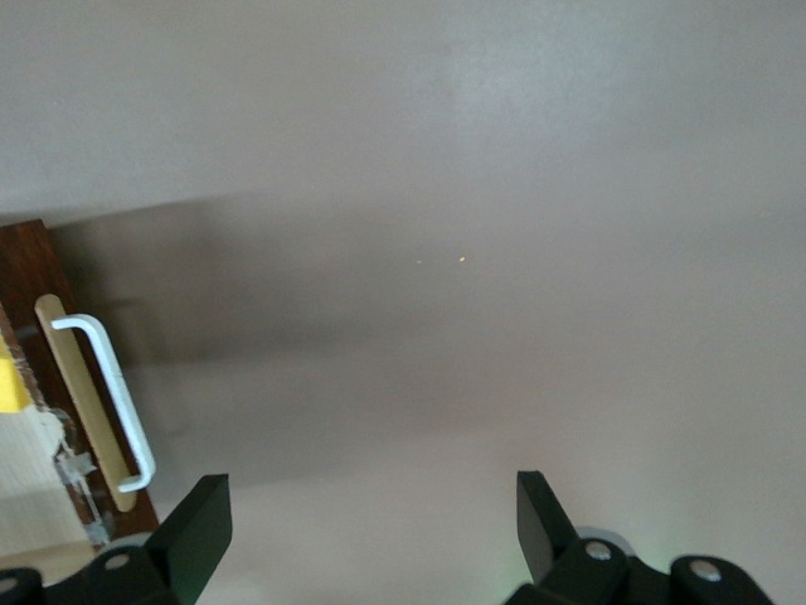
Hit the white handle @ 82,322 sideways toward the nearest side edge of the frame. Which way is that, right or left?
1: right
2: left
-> 2
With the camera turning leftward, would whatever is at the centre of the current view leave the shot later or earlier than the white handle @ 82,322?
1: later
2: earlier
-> 2
